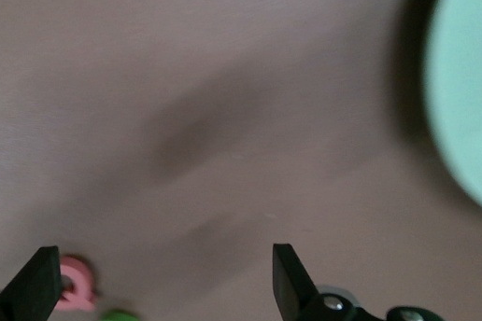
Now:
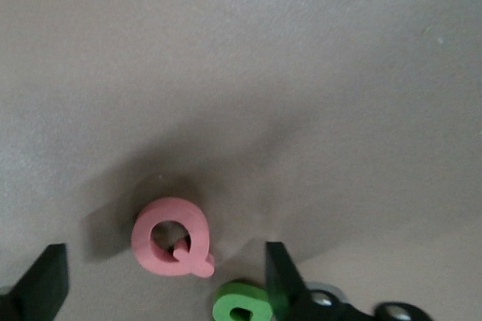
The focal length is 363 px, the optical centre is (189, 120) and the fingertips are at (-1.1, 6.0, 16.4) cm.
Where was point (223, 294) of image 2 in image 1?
out of view
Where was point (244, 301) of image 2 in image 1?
out of view
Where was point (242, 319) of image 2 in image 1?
out of view
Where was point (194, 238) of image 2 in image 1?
[78, 285]
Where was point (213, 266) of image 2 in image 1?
[93, 303]
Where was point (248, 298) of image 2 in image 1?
out of view
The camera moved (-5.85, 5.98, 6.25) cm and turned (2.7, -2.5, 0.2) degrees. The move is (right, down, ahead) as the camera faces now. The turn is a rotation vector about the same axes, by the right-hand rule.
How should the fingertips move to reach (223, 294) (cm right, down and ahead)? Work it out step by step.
In image 1: out of view, so can't triangulate
Estimated depth ~ 15.6 cm
Right of the camera = (x - centre x) * depth / focal length = (223 - 189) * 15.6 / 363 = 1.5 cm
Down from the camera = (y - centre y) * depth / focal length = (294 - 120) * 15.6 / 363 = 7.5 cm
Offset = (right, down, depth) - fingertips = (1.5, 7.5, 15.6) - (-1.1, 6.0, 16.4) = (2.6, 1.5, -0.8) cm
Would closing now pinch that exact spot? maybe
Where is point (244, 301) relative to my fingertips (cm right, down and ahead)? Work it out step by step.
In image 1: out of view, so can't triangulate
Estimated depth ~ 15.4 cm
Right of the camera = (x - centre x) * depth / focal length = (244 - 189) * 15.4 / 363 = 2.3 cm
Down from the camera = (y - centre y) * depth / focal length = (301 - 120) * 15.4 / 363 = 7.7 cm
Offset = (right, down, depth) - fingertips = (2.3, 7.7, 15.4) - (-1.1, 6.0, 16.4) = (3.4, 1.7, -1.0) cm
Would closing now pinch that exact spot? maybe
